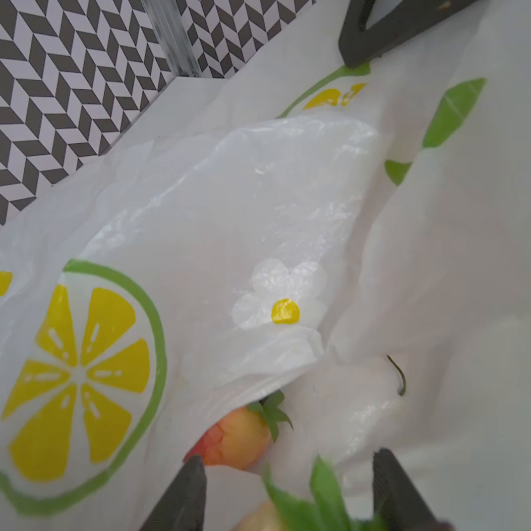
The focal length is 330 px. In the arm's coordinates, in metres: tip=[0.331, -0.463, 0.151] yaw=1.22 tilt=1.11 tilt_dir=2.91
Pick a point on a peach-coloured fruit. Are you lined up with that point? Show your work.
Peach-coloured fruit: at (257, 529)
Spot straight below the gripper: (277, 475)
Error right in the image ≈ -0.003 m
Error up in the image ≈ -0.013 m
Image right, in the arm's axes = (cos(yaw), sin(yaw)) = (cos(1.22), sin(1.22)) = (0.344, 0.939)
Image up, in the arm's axes = (-sin(yaw), cos(yaw)) = (-0.939, 0.344)
Move = error right × image right + error up × image up = -0.003 × (0.344, 0.939) + (-0.013) × (-0.939, 0.344) = (0.011, -0.007) m
Goal = tip + move = (0.331, -0.463) + (0.011, -0.007) = (0.342, -0.470) m
Length of the move = √(0.011² + (-0.007)²) = 0.013 m
Lined up (within 0.02 m)? 0.013 < 0.02, so yes
